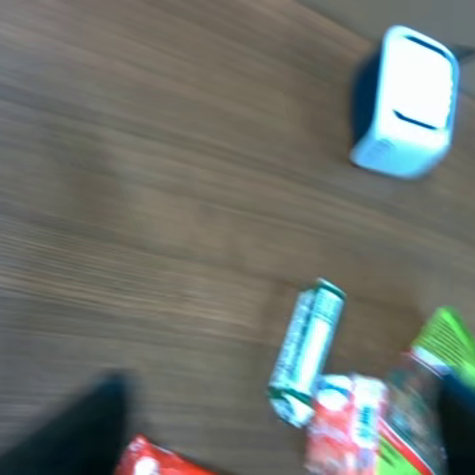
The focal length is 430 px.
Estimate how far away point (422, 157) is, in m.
0.435
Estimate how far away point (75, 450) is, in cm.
6.5
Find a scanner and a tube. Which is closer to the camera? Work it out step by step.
Scanner: at (407, 98), depth ≈ 41.0 cm
Tube: at (308, 346), depth ≈ 32.8 cm
Comparison: 32.8 < 41.0
Closer: tube
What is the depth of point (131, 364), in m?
0.297
